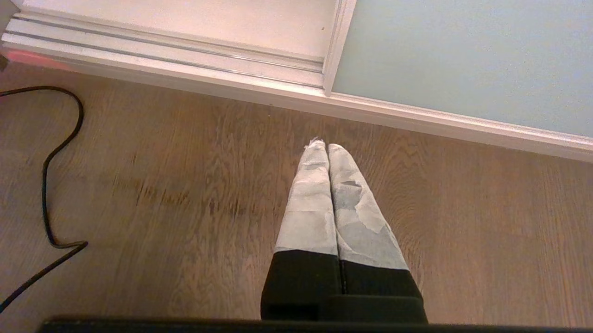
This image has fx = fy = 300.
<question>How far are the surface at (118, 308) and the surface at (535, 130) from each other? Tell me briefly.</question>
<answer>Around 102.1 cm.</answer>
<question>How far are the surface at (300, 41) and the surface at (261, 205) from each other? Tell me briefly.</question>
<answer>Around 41.4 cm.</answer>
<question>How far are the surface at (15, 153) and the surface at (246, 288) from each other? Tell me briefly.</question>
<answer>Around 63.2 cm.</answer>
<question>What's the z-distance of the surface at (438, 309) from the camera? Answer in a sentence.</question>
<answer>It's roughly 65.8 cm from the lens.</answer>
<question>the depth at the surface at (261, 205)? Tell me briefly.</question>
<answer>About 70.2 cm.</answer>
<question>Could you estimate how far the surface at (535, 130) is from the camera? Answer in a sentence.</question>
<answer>The depth is 70.6 cm.</answer>
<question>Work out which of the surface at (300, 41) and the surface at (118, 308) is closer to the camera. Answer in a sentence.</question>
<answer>I'd say the surface at (118, 308).</answer>
